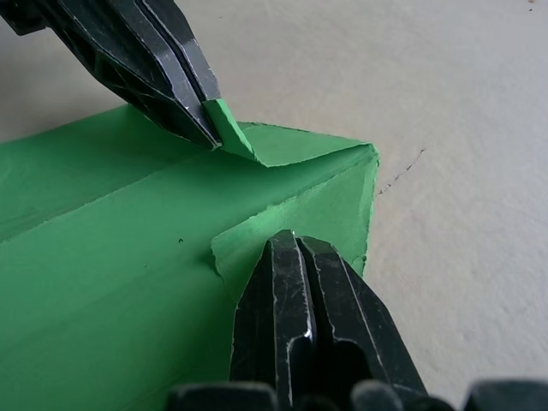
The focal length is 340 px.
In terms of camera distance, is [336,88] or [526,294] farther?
[336,88]

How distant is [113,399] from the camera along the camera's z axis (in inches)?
3.33

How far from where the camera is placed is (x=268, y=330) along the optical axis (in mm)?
60

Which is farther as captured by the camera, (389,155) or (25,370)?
(389,155)

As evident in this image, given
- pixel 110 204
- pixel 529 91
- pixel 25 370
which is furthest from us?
pixel 529 91

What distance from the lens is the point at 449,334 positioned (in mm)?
95

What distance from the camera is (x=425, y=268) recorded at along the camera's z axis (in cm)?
10.5

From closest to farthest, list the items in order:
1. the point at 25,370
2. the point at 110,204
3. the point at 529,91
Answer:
1. the point at 25,370
2. the point at 110,204
3. the point at 529,91

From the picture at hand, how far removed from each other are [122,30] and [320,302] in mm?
94

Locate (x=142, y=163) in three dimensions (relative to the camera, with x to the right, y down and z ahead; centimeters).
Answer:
(-4.9, -1.5, 12.3)

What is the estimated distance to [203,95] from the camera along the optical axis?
105 millimetres

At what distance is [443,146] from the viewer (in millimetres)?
130

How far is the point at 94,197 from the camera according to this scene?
115 millimetres

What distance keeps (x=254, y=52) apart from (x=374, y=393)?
0.498 ft

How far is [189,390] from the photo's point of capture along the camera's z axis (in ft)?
0.160

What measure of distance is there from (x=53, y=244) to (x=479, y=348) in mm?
132

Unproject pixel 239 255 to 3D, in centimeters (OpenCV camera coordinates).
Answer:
(-1.1, 1.6, 10.5)

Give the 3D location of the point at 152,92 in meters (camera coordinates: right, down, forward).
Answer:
(-0.037, -0.034, 0.102)

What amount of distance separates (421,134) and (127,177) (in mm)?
114

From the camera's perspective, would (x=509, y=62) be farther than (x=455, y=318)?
Yes

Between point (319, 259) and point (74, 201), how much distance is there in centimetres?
8.9

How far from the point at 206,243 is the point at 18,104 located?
0.364 feet

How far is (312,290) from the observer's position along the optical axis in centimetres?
7.1
